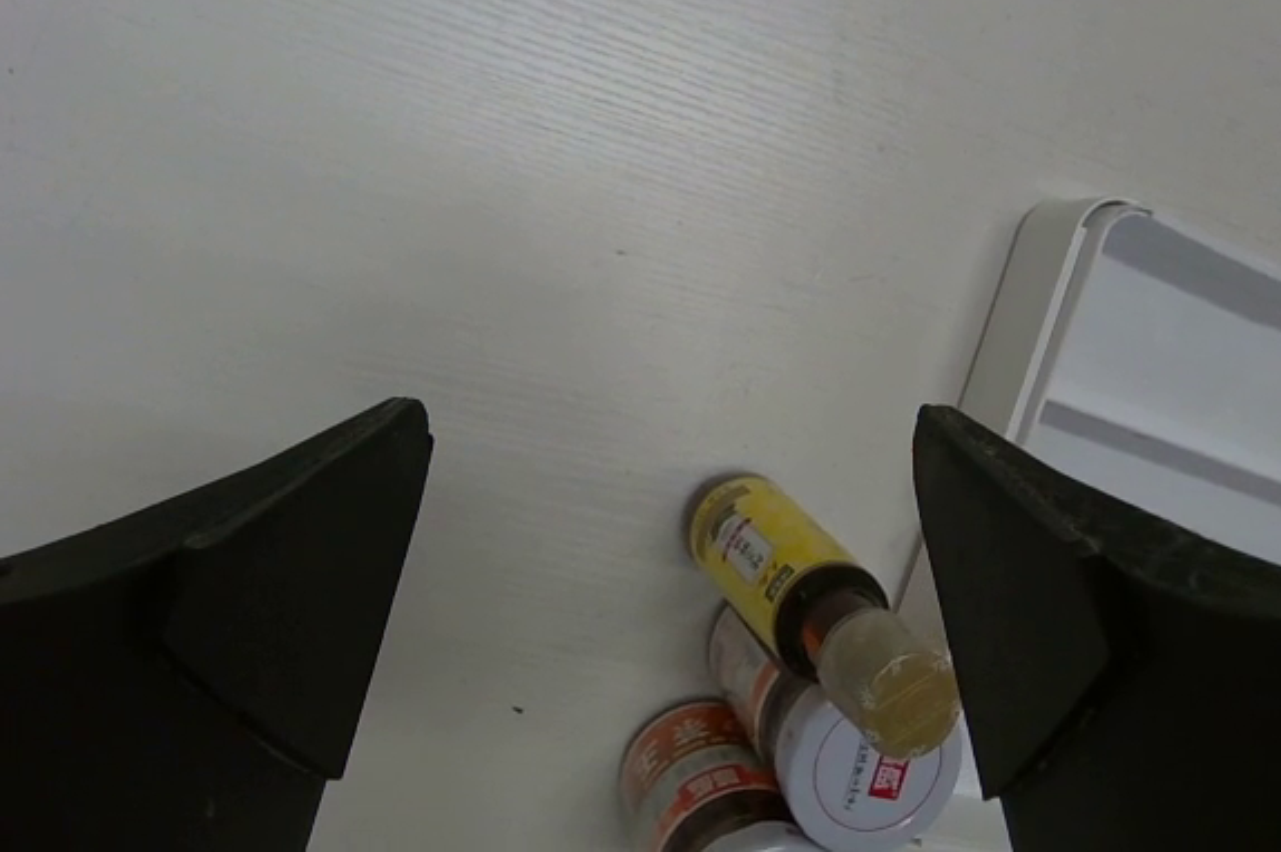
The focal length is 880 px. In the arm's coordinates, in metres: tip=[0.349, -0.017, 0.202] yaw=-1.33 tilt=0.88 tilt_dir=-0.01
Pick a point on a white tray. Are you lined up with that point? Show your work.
White tray: pixel (1201, 384)
Spot straight below the gripper: (541, 350)
Offset right in the image ≈ 0.301 m
Offset up in the image ≈ -0.019 m
Image right, in the arm's axes = (cos(yaw), sin(yaw)) = (cos(-1.33), sin(-1.33)) = (0.238, -0.971)
Image up, in the arm's axes = (-sin(yaw), cos(yaw)) = (0.971, 0.238)
Move = offset right · image right + offset up · image up = 0.301 · (0.238, -0.971) + (-0.019) · (0.971, 0.238) = (0.053, -0.297) m
Target = tip + move = (0.349, -0.017) + (0.053, -0.297) = (0.402, -0.314) m
Length of the move = √(0.053² + (-0.297)²) = 0.302 m
Lined up (within 0.02 m)? 0.302 ≥ 0.02, so no
